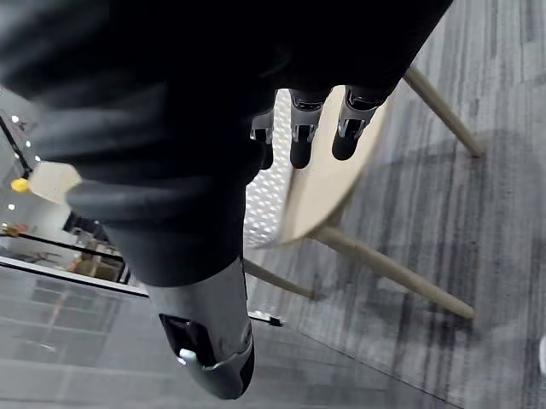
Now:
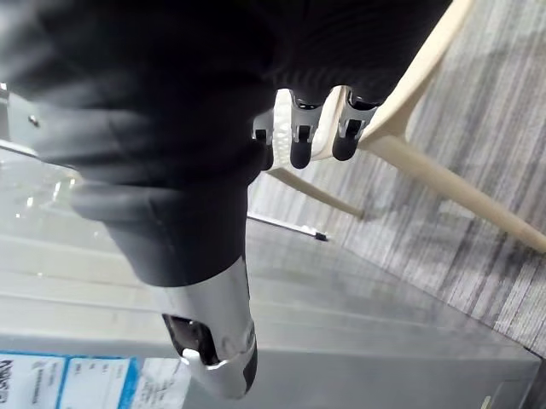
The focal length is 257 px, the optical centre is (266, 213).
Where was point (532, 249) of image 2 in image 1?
[460, 316]
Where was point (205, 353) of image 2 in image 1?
on the gripper
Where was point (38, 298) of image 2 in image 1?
out of view
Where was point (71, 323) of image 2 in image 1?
out of view
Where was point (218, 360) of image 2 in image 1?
on the gripper
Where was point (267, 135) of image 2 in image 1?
on the gripper
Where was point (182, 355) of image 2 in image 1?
on the gripper
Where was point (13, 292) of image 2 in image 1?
out of view
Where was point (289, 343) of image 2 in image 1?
out of view
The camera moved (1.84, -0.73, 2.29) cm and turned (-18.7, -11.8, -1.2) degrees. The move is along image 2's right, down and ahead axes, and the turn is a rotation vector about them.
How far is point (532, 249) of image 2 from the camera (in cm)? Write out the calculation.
Match in image 1: (460, 316)
Lens distortion: small
Corrected for the turn = (460, 316) rotated by (18.7, 11.8, 1.2) degrees = (535, 242)
Shift in y = 242 - 249 = -7 px, too small to triangulate
Depth: about 43.0 cm
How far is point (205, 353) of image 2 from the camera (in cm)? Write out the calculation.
Match in image 1: it moves with the camera, so can't triangulate
Depth: about 7.2 cm
